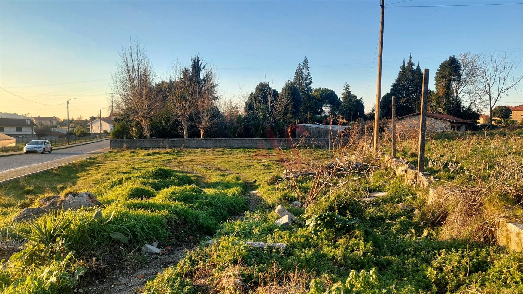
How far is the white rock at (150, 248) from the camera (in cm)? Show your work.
Edges: (141, 247), (161, 250)
Physical span ~ 31.1 cm
Span in the image = sqrt((161 - 141)**2 + (250 - 247)**2) = 20 px
Focal length ~ 290 px
Depth = focal length * physical span / span in the image = 290 * 31.1 / 20 = 450.9 cm
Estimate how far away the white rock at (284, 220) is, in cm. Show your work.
Edges: (275, 224), (291, 216)
Physical span ~ 30.8 cm
Span in the image = sqrt((291 - 275)**2 + (224 - 216)**2) = 18 px
Depth = focal length * physical span / span in the image = 290 * 30.8 / 18 = 496.2 cm
